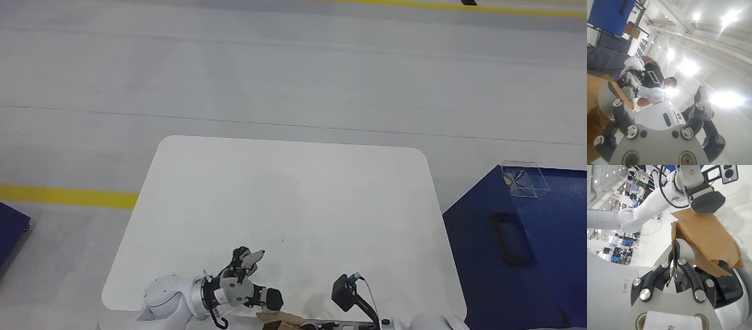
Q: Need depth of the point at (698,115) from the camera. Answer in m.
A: The depth is 0.08 m.
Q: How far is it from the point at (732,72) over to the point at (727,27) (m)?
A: Straight line: 2.21 m.
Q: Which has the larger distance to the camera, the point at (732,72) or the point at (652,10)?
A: My answer is the point at (652,10).
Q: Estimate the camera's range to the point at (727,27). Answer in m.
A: Roughly 3.62 m from the viewpoint.
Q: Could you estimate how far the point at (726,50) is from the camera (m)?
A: I'd estimate 3.88 m.
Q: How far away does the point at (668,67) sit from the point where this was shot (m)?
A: About 5.68 m from the camera.
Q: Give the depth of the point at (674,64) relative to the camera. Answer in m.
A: Depth: 5.40 m.
